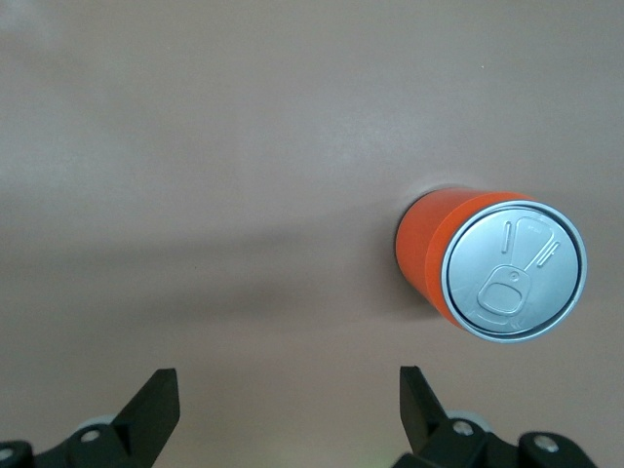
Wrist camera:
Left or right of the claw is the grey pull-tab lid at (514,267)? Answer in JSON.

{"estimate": "right"}

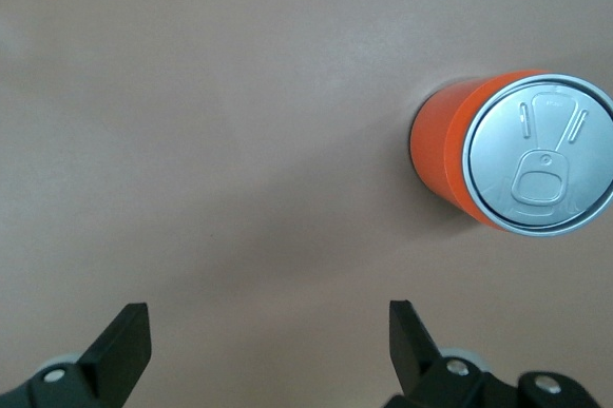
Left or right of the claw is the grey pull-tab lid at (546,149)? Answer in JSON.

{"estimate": "right"}

